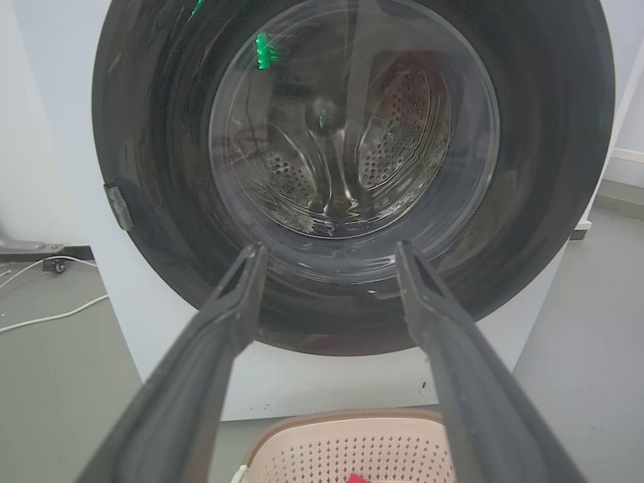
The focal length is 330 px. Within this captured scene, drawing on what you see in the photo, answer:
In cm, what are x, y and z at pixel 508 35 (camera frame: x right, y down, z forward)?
(16.4, -18.1, 27.2)

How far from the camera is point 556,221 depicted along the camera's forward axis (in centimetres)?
34.2

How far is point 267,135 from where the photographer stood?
0.388 meters

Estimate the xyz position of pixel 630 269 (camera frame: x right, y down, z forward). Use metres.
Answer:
(0.999, 0.092, 0.993)

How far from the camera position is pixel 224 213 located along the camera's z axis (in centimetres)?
38.6

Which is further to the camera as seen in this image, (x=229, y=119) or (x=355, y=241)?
(x=355, y=241)

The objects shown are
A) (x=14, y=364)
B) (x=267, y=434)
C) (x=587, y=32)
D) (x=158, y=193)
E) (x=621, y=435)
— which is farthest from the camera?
(x=14, y=364)

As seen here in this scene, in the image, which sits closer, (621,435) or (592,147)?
(592,147)

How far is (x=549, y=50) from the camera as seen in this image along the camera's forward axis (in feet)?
0.882

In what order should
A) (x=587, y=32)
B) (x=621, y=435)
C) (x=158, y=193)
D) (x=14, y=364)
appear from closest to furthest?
(x=587, y=32), (x=158, y=193), (x=621, y=435), (x=14, y=364)

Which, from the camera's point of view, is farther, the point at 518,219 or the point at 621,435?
the point at 621,435

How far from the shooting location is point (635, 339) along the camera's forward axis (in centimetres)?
75.2

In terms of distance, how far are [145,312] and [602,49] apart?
22.55 inches

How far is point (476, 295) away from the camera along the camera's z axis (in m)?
0.388

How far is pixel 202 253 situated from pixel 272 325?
0.122m

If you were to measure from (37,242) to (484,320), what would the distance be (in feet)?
4.109

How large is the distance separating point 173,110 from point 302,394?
18.12 inches

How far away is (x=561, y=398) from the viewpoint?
24.99 inches

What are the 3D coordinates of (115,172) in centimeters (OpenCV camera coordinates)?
(-19.8, -6.7, 32.1)

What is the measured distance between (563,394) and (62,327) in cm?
115.1

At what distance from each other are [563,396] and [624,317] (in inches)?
14.67

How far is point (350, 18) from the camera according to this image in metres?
0.309

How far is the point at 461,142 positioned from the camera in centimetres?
38.3
